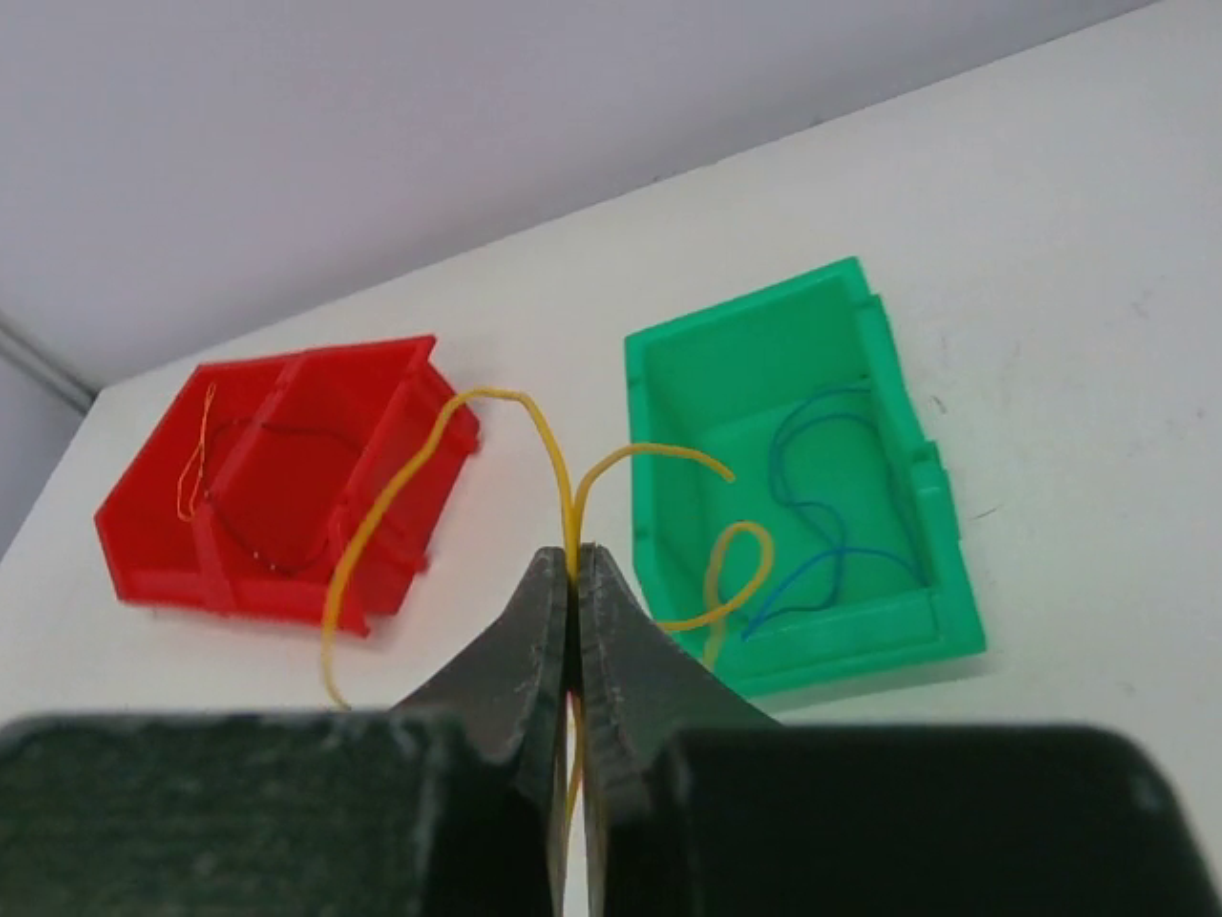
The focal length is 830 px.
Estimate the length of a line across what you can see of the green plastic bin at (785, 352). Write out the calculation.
Physical span ~ 12.1 cm
Opposite edges: (634, 521), (937, 450)
Span in pixels = sqrt((937 - 634)**2 + (521 - 450)**2) = 311 px
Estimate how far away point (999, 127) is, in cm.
51.4
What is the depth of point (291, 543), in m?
0.54
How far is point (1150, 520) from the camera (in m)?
0.33
